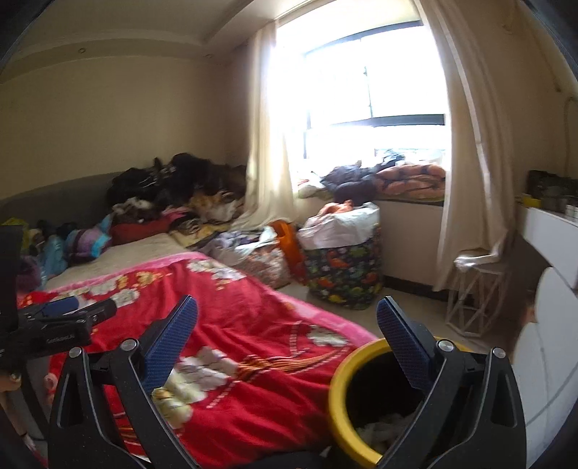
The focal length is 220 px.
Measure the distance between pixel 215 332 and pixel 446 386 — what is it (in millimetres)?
411

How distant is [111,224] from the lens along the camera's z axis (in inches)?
49.20

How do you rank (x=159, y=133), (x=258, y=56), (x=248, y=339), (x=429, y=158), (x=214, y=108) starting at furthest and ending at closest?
1. (x=214, y=108)
2. (x=159, y=133)
3. (x=258, y=56)
4. (x=429, y=158)
5. (x=248, y=339)

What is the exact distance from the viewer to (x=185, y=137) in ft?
7.46

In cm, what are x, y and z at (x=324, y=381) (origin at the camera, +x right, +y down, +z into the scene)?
(5.6, 22.3, 28.5)

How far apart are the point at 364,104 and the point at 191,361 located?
2556mm

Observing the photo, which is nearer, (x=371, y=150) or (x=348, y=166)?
(x=348, y=166)

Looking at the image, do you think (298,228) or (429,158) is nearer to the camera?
(429,158)

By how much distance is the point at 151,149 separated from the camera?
2008mm

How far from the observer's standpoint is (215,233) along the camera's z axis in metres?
1.78

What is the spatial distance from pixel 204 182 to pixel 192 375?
167.5 cm

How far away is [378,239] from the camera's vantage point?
1311 mm

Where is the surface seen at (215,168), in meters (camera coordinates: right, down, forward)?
(-0.629, -0.602, 1.815)

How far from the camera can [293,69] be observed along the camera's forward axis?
2322 millimetres

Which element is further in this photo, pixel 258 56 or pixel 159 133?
pixel 159 133

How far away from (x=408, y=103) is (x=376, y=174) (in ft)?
3.42

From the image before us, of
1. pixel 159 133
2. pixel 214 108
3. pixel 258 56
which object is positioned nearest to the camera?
pixel 258 56

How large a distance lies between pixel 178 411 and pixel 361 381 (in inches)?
10.87

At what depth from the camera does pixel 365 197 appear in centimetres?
145.3

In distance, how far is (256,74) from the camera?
5.660ft

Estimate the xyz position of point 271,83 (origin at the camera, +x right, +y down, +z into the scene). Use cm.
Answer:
(-15.5, -145.9, 173.4)

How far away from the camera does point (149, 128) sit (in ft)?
6.41

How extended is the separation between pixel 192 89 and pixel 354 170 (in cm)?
231.7

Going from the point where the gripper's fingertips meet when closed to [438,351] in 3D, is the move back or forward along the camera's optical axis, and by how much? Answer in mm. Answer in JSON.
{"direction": "back", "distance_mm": 67}

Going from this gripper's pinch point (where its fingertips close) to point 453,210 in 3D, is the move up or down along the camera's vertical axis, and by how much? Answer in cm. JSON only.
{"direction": "up", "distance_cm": 18.2}

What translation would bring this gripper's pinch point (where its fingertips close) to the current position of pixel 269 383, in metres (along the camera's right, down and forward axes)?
(-0.027, 0.178, 0.144)

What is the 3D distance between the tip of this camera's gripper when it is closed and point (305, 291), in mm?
1513
